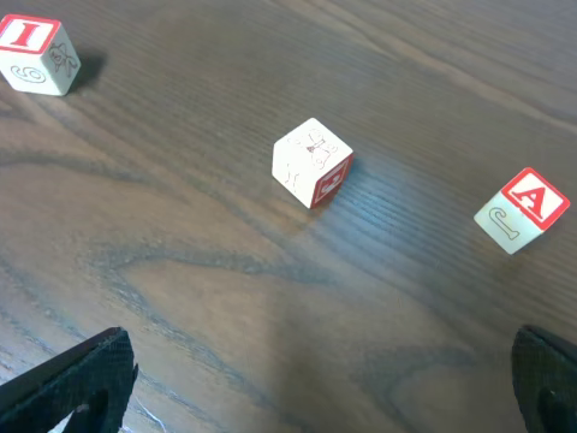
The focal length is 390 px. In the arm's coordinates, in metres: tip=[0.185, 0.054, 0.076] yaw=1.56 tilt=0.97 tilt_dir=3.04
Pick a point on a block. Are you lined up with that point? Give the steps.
Block: pixel (29, 48)
Going straight down, the gripper lands at: (289, 397)
Gap right in the picture ~ -0.150 m
Gap up in the picture ~ 0.164 m
Picture right, in the arm's axes = (cos(yaw), sin(yaw)) = (cos(1.56), sin(1.56)) = (0.011, 1.000)
Picture up, in the arm's axes = (-sin(yaw), cos(yaw)) = (-1.000, 0.011)
Move = gap right * picture right + gap up * picture up = -0.150 * (0.011, 1.000) + 0.164 * (-1.000, 0.011) = (-0.166, -0.148) m
Goal = tip + move = (0.185, 0.054) + (-0.166, -0.148) = (0.019, -0.094) m
Length of the move = sqrt((-0.166)**2 + (-0.148)**2) = 0.222 m
Lined up (within 0.02 m)? 0.222 >= 0.02, so no
